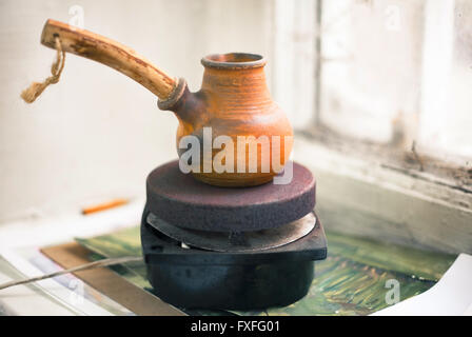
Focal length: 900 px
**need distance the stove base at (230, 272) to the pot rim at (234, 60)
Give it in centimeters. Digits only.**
18.9

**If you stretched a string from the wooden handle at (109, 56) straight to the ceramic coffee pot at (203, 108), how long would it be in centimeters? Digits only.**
9.2

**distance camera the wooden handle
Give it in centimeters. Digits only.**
73.7

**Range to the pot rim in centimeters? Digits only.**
80.3

